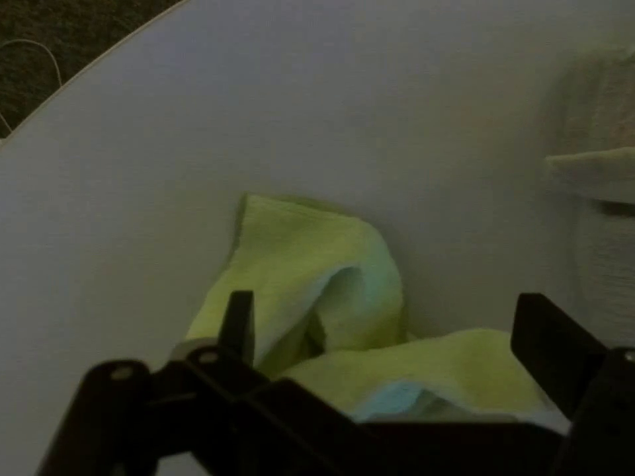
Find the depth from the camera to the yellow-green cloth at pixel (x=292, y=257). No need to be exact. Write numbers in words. twenty-six centimetres
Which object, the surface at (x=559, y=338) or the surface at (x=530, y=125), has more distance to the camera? the surface at (x=530, y=125)
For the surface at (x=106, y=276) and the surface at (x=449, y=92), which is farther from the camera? the surface at (x=106, y=276)
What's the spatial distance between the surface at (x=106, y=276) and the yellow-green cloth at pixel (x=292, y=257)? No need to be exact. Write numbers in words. fourteen centimetres
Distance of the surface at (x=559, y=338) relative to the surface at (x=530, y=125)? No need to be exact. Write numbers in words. fifteen centimetres
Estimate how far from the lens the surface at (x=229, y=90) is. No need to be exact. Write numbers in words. twenty-eight centimetres
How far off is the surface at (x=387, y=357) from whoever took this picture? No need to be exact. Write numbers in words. twenty-four centimetres
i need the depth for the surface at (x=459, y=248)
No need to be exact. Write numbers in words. twenty-seven centimetres
